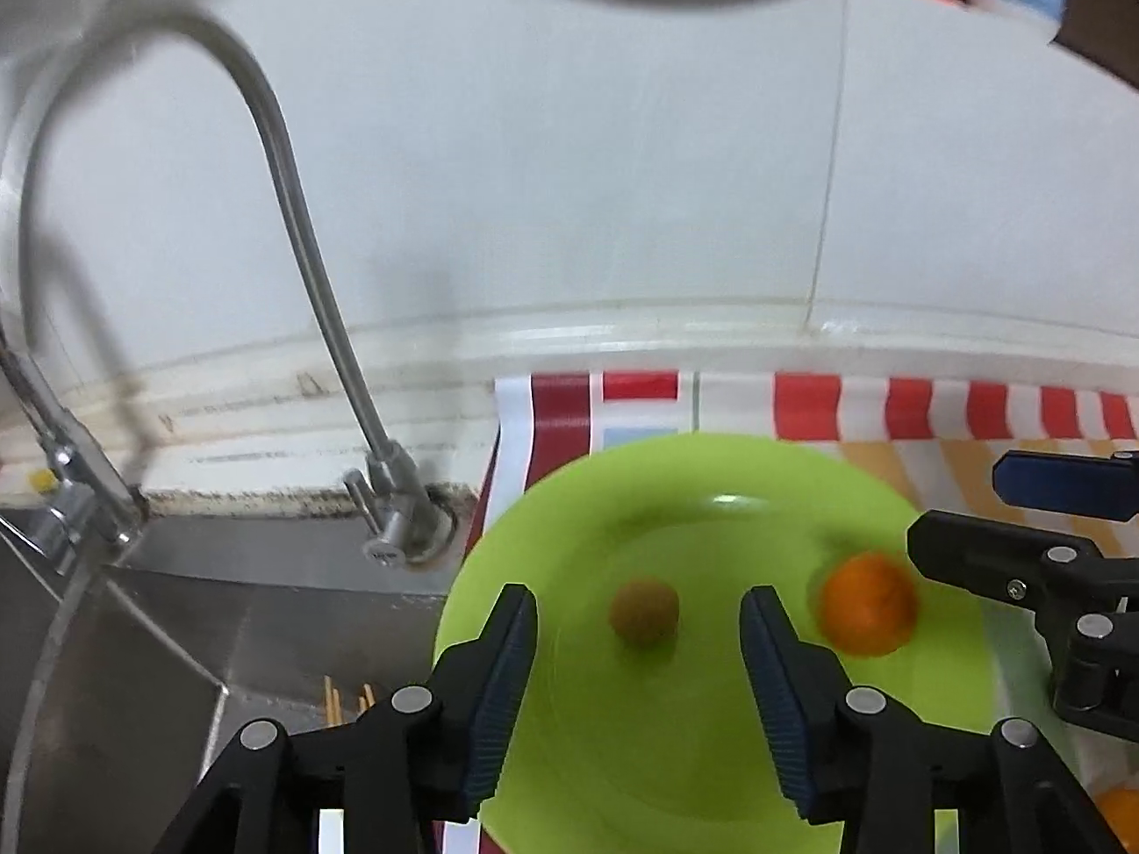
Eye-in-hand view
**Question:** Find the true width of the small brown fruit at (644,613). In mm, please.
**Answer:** 27 mm

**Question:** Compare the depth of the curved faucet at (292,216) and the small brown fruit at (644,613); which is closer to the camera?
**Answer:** the curved faucet

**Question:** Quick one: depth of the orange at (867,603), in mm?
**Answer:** 180 mm

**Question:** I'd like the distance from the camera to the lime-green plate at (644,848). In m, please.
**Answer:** 0.141 m

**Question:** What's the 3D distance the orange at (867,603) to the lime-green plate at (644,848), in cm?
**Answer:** 11.6 cm

